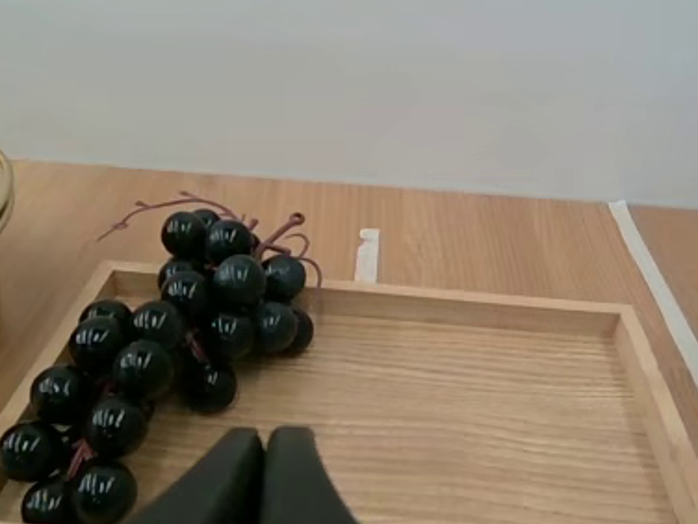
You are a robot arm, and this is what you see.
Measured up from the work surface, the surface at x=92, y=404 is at 4.3 cm.
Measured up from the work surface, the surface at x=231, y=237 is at 5.9 cm.
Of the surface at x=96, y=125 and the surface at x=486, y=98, the surface at x=486, y=98 is higher.
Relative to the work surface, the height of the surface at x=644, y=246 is 0.0 cm.
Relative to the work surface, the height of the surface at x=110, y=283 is 1.8 cm.
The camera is 22.5 cm above the work surface.
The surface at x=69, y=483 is 3.0 cm above the work surface.
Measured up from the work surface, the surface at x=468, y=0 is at 12.4 cm.
